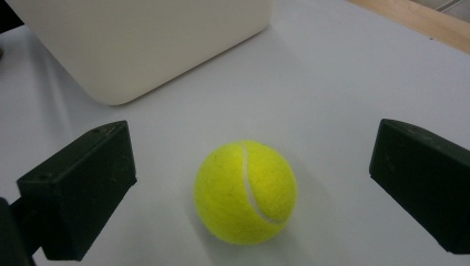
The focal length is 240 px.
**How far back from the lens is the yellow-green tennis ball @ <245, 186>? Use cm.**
I'd say 13.1cm.

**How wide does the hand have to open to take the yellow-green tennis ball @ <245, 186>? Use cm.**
Maybe 6.0cm.

